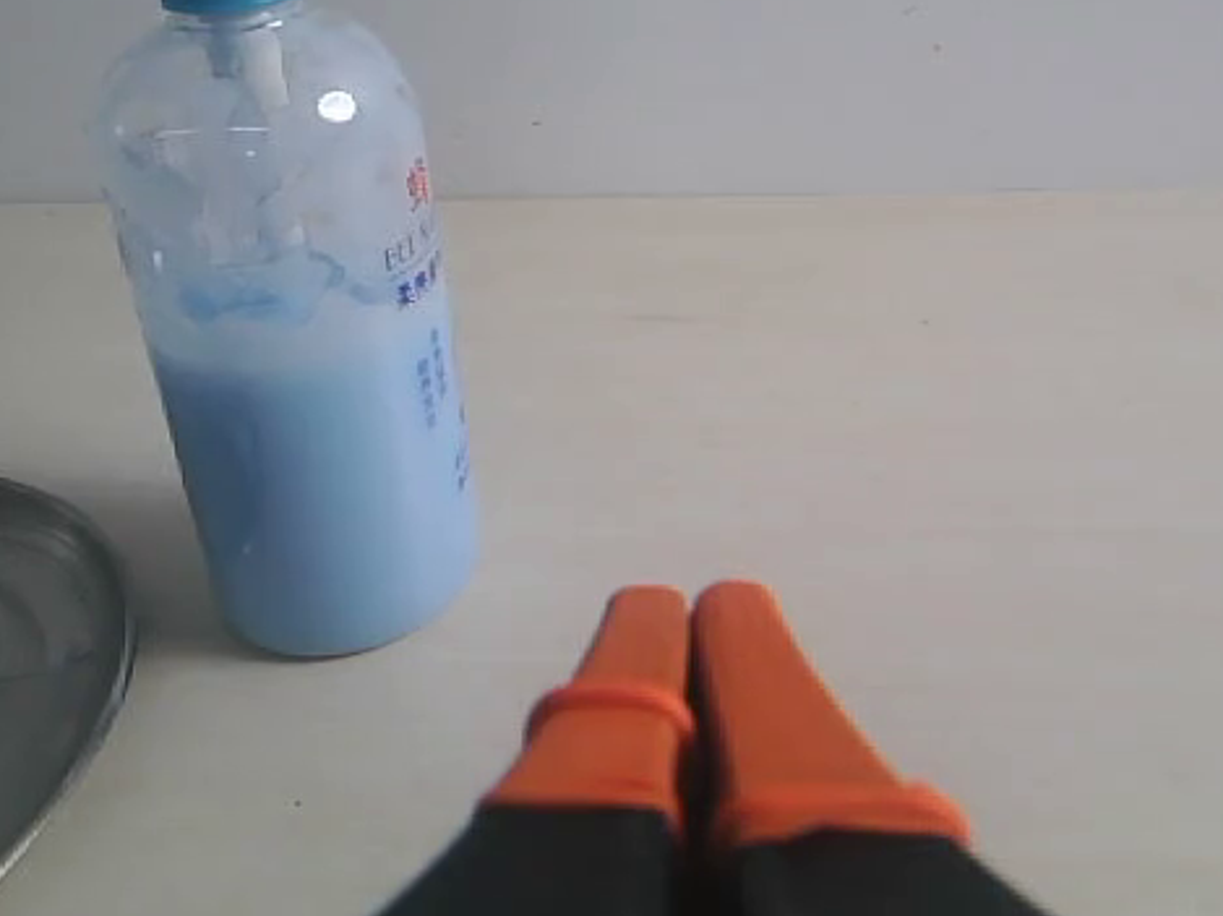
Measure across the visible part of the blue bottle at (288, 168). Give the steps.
True size ≈ 8.3 cm
Edge pixels: (116, 216), (421, 132)
Size in the image = √((421 - 116)² + (216 - 132)²) = 316 px
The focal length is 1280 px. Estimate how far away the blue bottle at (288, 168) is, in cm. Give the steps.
Distance = focal length · true size / size in the image = 1280 · 8.3 / 316 = 33.6 cm
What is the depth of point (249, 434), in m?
0.362
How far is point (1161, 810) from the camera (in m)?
0.347
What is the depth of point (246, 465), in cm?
36.8
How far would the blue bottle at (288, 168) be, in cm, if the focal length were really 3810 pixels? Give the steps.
Distance = focal length · true size / size in the image = 3810 · 8.3 / 316 = 100.1 cm
